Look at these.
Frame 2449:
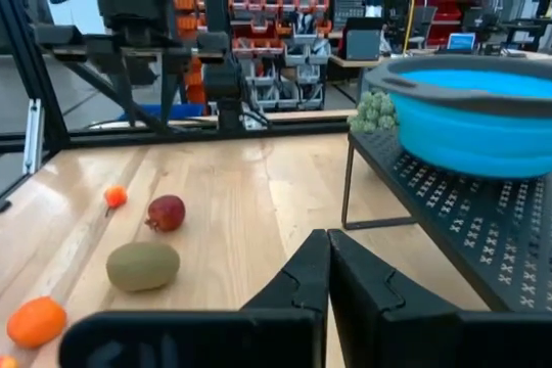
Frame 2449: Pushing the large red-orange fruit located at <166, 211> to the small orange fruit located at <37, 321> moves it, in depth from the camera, closer
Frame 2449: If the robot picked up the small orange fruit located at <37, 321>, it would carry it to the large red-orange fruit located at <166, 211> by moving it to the right in the frame.
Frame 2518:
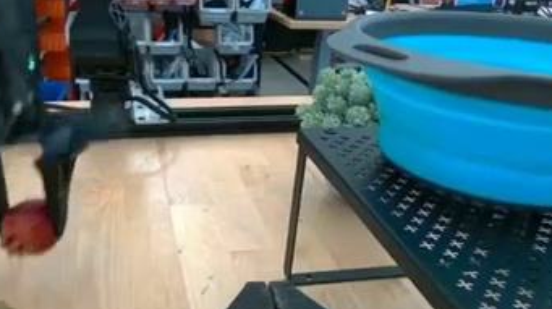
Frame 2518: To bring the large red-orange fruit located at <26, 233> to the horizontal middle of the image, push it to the right.
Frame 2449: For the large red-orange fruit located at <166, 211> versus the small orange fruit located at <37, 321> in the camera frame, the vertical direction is up.
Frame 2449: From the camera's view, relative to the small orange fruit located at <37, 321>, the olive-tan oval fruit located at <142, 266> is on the right.
